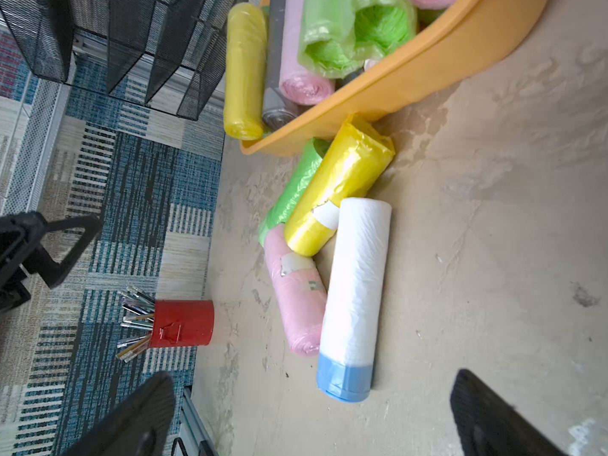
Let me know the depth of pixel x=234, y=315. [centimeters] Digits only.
53.3
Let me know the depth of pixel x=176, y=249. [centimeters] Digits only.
76.9
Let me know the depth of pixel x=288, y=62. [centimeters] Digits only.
26.4
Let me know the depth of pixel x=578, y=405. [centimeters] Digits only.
13.5
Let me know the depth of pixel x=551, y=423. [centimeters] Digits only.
14.2
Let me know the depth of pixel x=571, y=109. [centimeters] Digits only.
15.0
